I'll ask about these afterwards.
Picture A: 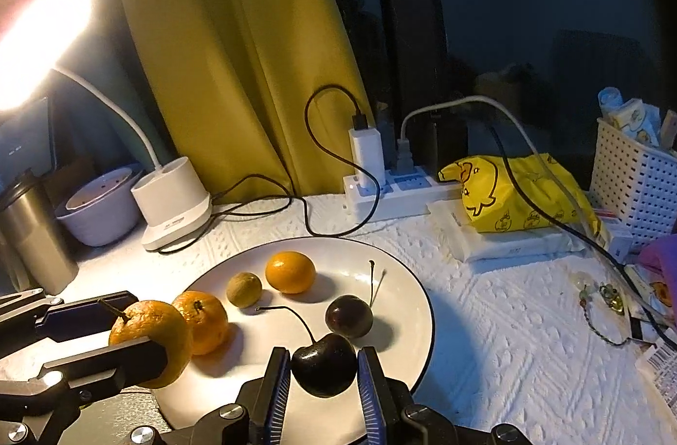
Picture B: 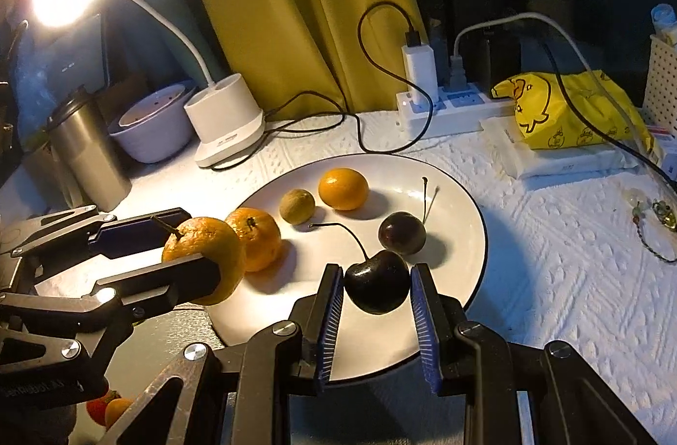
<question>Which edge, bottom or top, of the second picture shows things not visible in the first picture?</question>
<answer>bottom</answer>
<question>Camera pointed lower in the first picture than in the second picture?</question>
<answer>no</answer>
